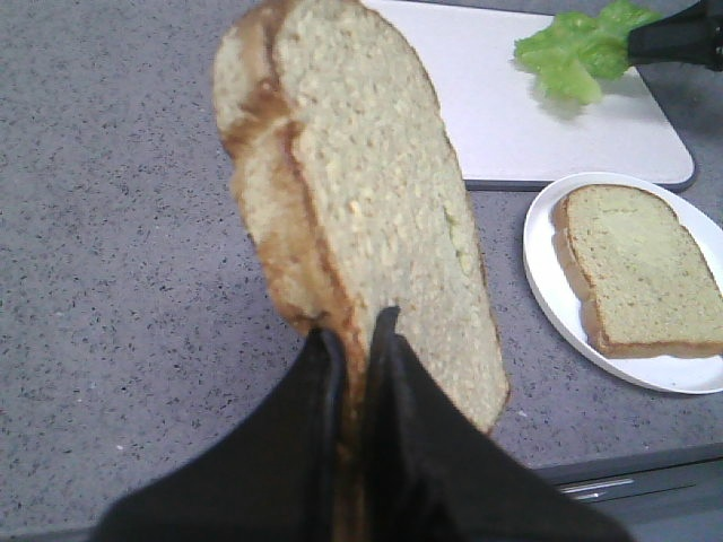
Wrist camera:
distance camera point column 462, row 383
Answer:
The depth is 16.3 centimetres.
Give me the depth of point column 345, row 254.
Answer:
Looks like 11.9 centimetres.
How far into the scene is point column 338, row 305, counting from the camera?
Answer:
The camera is 11.4 centimetres from point column 338, row 305.
